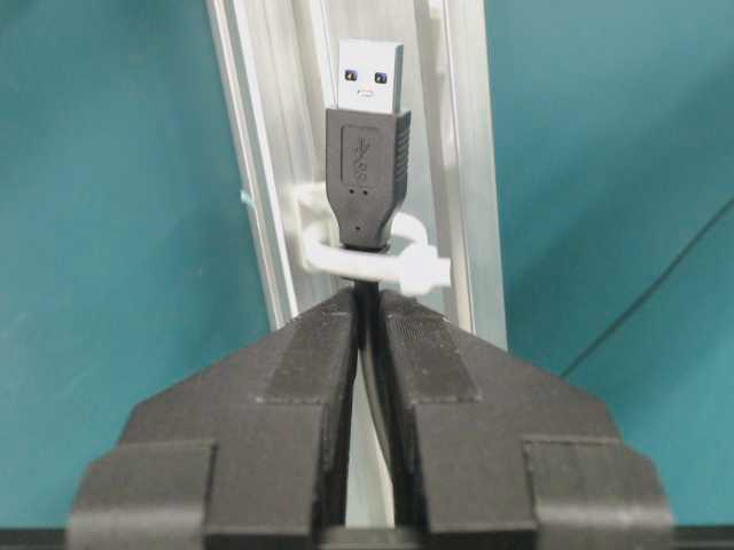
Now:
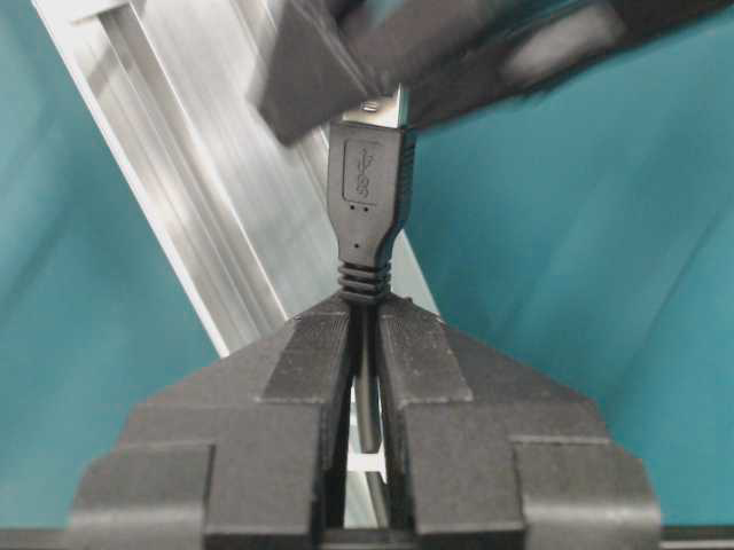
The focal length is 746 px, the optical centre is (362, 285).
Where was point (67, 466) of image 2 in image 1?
[29, 240]
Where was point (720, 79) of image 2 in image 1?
out of view
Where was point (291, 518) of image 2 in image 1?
on the gripper
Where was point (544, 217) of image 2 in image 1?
[602, 121]
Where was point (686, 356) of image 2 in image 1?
[686, 315]
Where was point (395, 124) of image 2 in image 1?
moved
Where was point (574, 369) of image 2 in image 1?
[581, 295]
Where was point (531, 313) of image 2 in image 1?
[559, 222]
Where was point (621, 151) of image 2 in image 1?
[693, 77]
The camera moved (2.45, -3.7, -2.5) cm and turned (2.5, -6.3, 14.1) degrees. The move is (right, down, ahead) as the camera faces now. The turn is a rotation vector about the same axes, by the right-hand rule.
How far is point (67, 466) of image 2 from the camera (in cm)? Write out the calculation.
Same point in image 1: (29, 240)
Lens distortion: small
With the camera's turn undone = (29, 240) rotated by (-2.5, 6.3, -14.1) degrees = (125, 343)
Parallax in y = 343 - 466 = -123 px
Pixels from centre = 343 - 285 = 58 px
Depth = (focal length * move down - pixels from centre * move ahead) / parallax = (746 * (-3.7) - 58 * (-2.5)) / (-123) = (-2760.2 - (-145)) / (-123) = -2615.2 / (-123) = 21.3 cm
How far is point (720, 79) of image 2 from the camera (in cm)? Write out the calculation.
Same point in image 1: out of view, so can't triangulate
Estimated depth ≈ 25.7 cm
